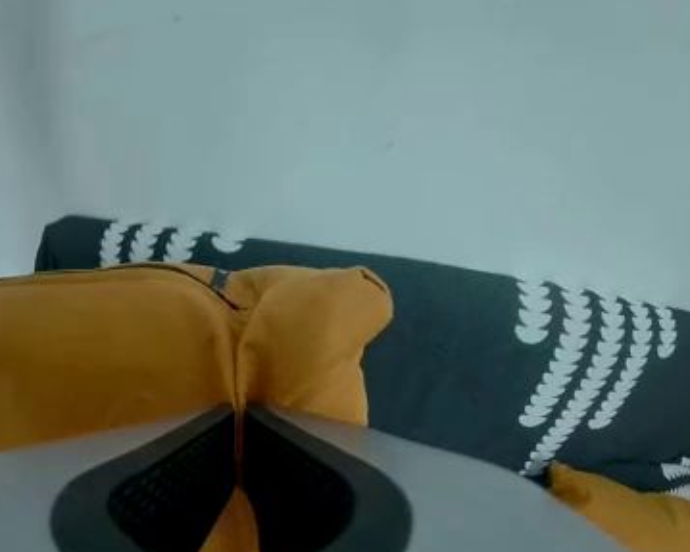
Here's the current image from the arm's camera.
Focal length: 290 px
which one is more distant the point at (210, 220) or the point at (160, 127) -> point at (210, 220)
Give the depth of the point at (85, 210) relative to the camera. [millimetres] Number only. -> 361
Report the depth value at the point at (468, 299). [millimetres] Number only. -> 349
Camera-to-point at (508, 333) range? [millimetres] Number only. -> 341
In this picture, how far from the camera is the point at (320, 193)? [millimetres] Number only. -> 328
please estimate depth for the point at (410, 399)
[millimetres] Number only. -> 355
